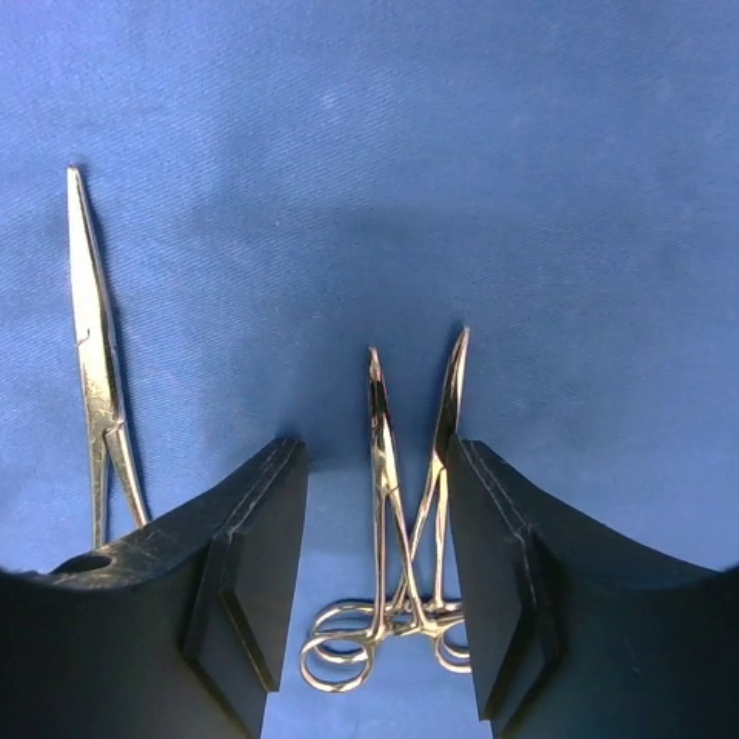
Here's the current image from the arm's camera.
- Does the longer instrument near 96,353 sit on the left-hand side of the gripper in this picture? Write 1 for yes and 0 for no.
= 1
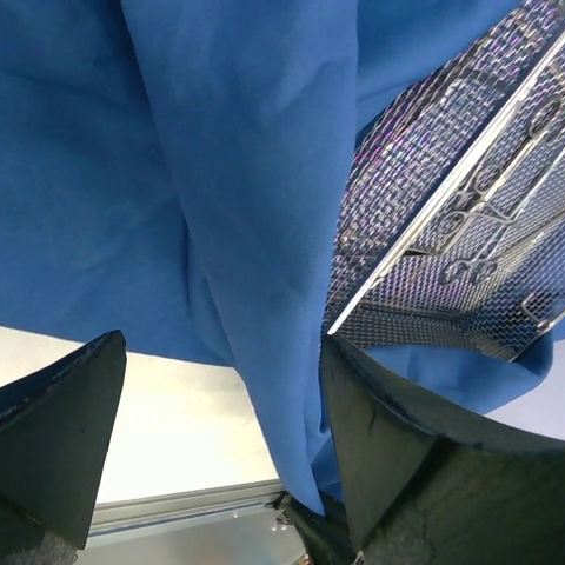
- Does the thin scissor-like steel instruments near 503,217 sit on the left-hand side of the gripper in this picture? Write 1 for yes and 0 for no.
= 0
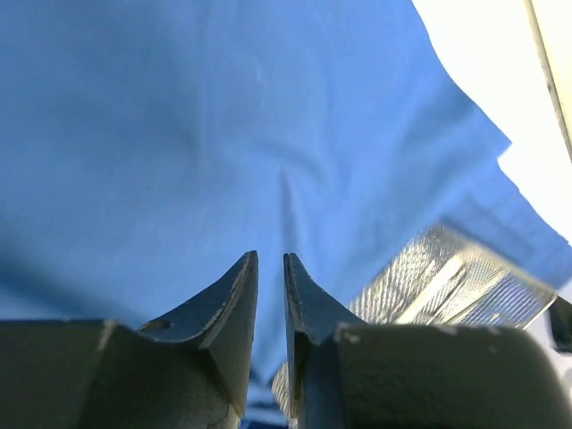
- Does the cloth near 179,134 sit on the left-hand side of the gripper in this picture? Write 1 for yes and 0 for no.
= 1
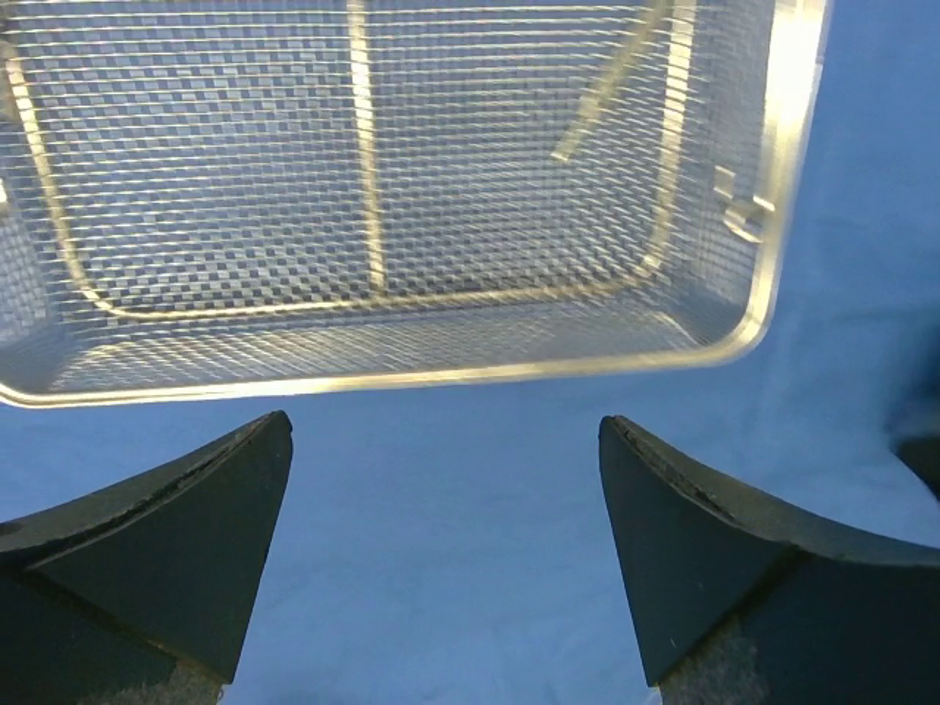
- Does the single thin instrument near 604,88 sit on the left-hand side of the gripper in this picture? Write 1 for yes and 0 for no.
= 0
